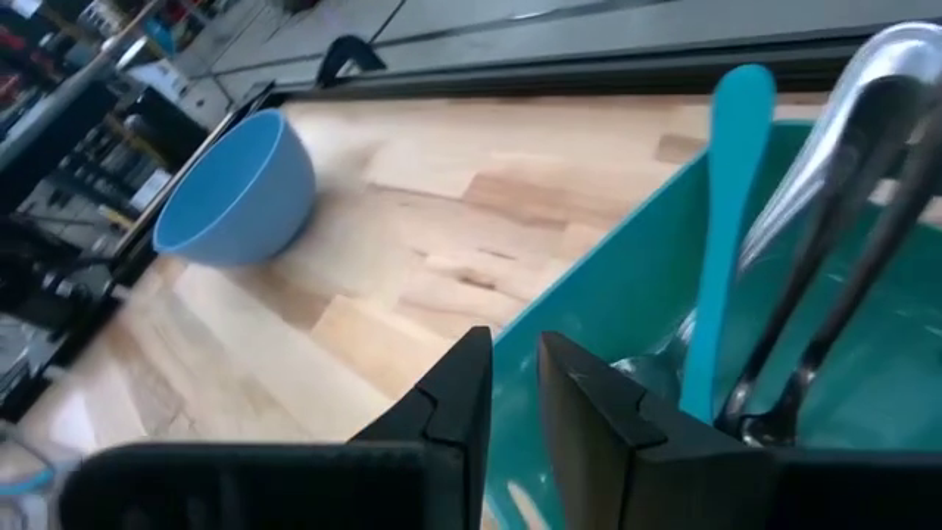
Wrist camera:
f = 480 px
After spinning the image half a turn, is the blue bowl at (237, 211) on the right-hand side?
Yes.
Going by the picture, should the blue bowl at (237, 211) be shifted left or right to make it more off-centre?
Left.
